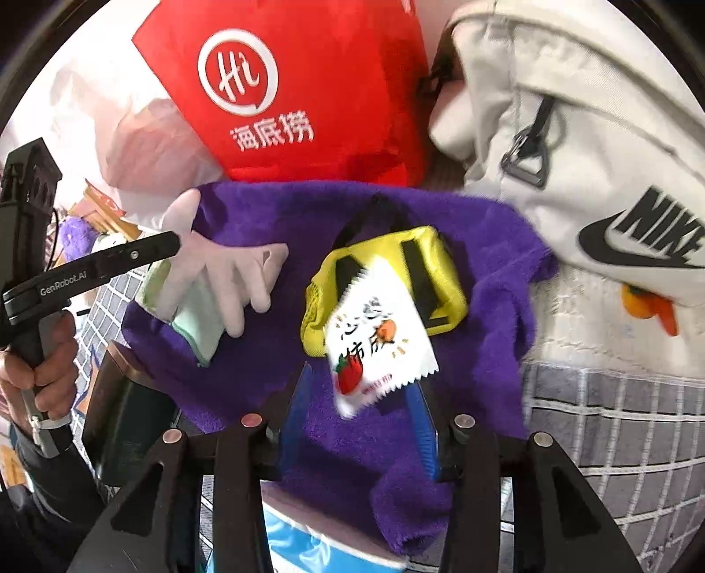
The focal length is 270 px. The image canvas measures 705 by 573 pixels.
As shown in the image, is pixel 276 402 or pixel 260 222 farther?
pixel 260 222

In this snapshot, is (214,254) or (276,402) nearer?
(276,402)

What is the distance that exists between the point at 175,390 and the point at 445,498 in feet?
0.63

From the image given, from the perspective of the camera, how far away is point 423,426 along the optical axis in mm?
84

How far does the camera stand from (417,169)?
0.21 metres

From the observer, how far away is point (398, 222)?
0.618 ft

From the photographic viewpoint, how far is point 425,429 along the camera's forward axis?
0.267ft

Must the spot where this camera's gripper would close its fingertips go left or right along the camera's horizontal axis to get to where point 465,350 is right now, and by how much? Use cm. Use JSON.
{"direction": "right", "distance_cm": 5.8}

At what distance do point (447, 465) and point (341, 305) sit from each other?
111mm

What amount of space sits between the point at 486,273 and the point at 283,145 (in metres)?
0.19

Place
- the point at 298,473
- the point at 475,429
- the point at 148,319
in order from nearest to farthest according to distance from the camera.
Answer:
the point at 475,429 → the point at 298,473 → the point at 148,319

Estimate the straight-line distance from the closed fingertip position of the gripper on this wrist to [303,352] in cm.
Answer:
6.7

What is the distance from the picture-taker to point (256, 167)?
244mm

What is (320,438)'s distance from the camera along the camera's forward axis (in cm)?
15.0

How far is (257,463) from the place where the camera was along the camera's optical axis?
0.206 feet

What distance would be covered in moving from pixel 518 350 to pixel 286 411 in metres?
0.12

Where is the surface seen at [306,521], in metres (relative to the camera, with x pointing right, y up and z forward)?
(-0.022, -0.096, 0.087)

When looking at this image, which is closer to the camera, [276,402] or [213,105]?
[276,402]

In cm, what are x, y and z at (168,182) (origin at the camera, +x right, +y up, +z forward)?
(-23.6, 14.6, 25.3)

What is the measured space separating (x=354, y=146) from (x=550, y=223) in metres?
0.15

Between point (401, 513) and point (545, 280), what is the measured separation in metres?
0.18

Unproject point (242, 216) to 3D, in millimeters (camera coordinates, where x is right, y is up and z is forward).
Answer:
(-130, 93, 275)

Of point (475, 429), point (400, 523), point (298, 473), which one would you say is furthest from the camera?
point (298, 473)

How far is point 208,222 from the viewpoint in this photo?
27.9 centimetres

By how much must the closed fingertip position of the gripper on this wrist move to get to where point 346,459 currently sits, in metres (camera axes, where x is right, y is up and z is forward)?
(-0.008, -0.057, 0.010)

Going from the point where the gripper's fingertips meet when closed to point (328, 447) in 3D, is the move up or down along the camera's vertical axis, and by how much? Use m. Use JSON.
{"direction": "down", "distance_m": 0.053}

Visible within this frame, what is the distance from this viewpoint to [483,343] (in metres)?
0.13
